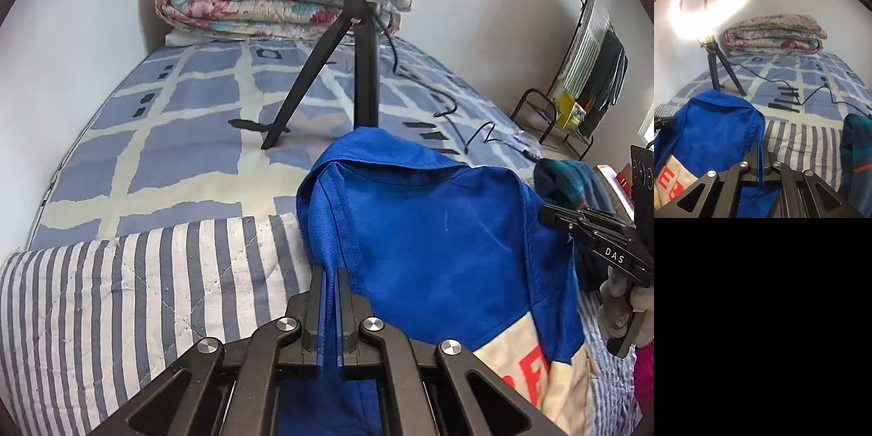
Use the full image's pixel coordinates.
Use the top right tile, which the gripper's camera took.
The estimated depth of the point at [733, 60] from the camera is 608 mm.
Measured from the camera, the folded floral quilt near [773, 35] is 559 mm away.
The camera's distance to the point at [696, 143] comes out to 167 mm.
Seen from the camera, the point at [702, 118] lies at a depth of 204 mm.
The image puts the point at [720, 102] at a depth of 211 mm.
